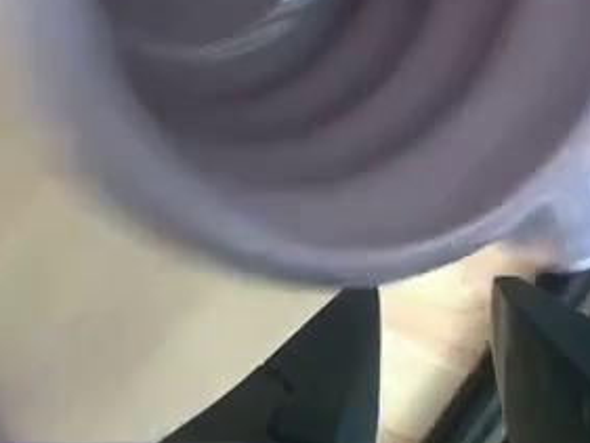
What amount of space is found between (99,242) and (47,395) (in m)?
0.05

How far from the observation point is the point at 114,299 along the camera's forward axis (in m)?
0.19

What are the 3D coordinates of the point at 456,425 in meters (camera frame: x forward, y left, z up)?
(0.314, -0.075, -0.094)

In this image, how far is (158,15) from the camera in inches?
6.20

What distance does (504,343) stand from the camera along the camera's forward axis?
0.306ft

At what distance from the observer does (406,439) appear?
0.31m

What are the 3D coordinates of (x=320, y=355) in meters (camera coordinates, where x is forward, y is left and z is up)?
(0.078, -0.003, -0.015)

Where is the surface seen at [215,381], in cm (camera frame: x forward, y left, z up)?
(21.6, 2.4, -4.9)

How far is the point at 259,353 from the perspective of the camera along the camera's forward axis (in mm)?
218

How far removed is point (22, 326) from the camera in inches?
7.27

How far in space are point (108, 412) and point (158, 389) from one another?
15 millimetres

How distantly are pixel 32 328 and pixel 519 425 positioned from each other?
0.450 feet

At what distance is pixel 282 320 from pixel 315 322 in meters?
0.13

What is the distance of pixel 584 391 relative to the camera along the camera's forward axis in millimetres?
67

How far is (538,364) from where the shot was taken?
3.18 inches

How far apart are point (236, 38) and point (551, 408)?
11.8cm

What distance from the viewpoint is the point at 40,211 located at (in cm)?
17.4

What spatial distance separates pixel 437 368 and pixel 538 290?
0.22 m
